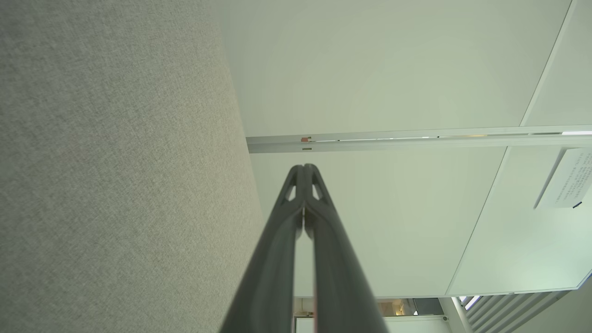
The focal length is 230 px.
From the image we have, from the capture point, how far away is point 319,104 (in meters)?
0.750

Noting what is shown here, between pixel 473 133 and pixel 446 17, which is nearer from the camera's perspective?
pixel 446 17

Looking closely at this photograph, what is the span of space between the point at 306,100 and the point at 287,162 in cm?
25.5

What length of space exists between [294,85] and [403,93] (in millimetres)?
346

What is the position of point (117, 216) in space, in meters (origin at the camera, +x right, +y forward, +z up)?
(-0.136, 0.167, -0.044)

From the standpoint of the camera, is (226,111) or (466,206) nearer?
(226,111)

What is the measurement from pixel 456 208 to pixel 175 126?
3.395ft

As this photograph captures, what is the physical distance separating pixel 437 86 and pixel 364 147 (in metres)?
0.291

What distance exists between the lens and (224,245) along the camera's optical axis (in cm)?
34.1

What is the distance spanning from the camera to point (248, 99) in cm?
75.4

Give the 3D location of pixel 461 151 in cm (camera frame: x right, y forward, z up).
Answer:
(57.4, 77.4, 2.7)

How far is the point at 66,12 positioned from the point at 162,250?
0.197m

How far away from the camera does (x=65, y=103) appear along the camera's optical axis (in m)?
0.131

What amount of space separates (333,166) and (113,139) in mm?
754

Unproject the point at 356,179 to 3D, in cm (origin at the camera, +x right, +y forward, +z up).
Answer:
(23.5, 87.8, -7.9)

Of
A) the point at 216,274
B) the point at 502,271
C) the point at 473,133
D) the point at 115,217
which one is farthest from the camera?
the point at 502,271

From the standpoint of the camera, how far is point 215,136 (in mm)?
323

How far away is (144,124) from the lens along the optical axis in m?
0.191

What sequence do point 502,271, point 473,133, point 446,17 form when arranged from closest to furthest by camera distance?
1. point 446,17
2. point 473,133
3. point 502,271

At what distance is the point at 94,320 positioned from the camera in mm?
151

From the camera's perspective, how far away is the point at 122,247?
6.77 inches

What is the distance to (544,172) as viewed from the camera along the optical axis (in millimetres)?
791

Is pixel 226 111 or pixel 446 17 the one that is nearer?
pixel 226 111
